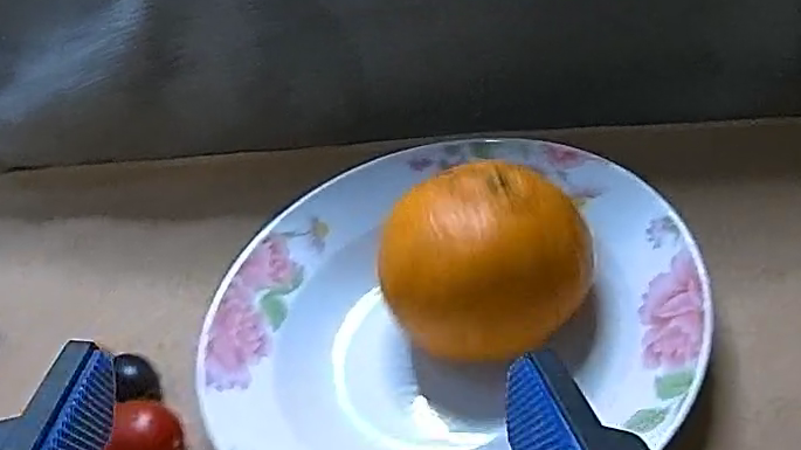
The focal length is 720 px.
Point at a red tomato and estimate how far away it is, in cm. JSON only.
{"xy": [146, 435], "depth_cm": 24.5}
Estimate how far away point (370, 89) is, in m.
0.32
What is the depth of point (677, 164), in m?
0.27
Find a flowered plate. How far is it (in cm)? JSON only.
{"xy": [373, 445], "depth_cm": 23.1}
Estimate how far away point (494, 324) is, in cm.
21.5
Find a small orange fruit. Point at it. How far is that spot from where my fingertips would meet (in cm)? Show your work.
Where the fingertips would meet: pixel (309, 373), depth ≈ 12.9 cm
Small orange fruit: pixel (484, 255), depth ≈ 21.5 cm
Forward = object depth - fingertip depth = 21.5 - 12.9 = 8.6 cm
Right of the fingertips ≈ 5.4 cm
Down from the fingertips ≈ -1.2 cm
Distance = √(forward² + right² + down²) = √(8.6² + 5.4² + (-1.2)²) = 10.2 cm
